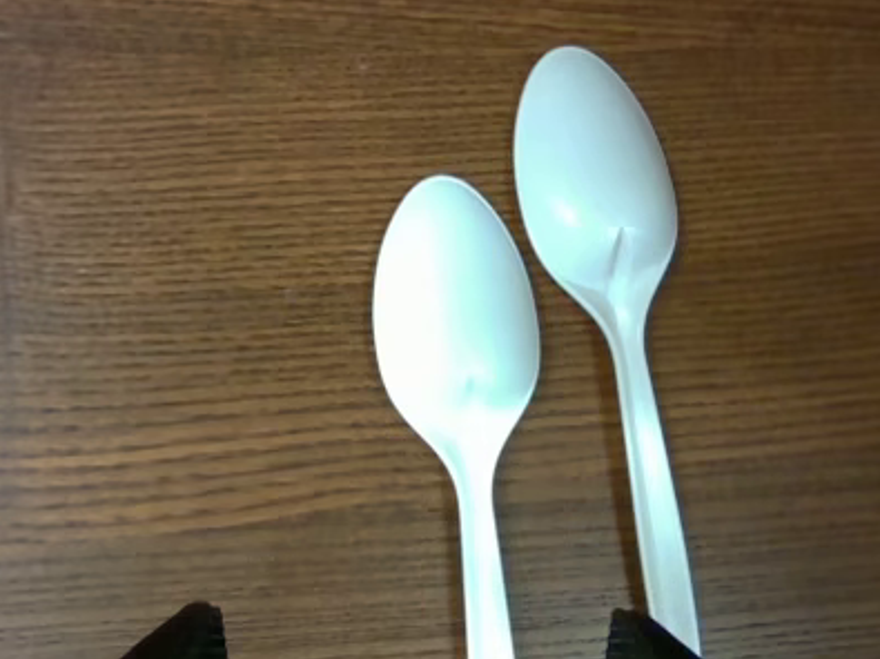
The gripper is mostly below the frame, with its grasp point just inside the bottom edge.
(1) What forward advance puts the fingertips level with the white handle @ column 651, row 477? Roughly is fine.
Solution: 7 cm.
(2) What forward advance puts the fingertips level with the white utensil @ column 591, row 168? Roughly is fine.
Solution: 10 cm.
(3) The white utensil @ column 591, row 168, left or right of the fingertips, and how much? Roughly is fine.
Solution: 4 cm to the right.
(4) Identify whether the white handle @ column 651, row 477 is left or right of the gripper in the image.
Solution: Right.
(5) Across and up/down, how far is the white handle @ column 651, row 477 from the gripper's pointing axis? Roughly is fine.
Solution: 6 cm to the right; 2 cm down.
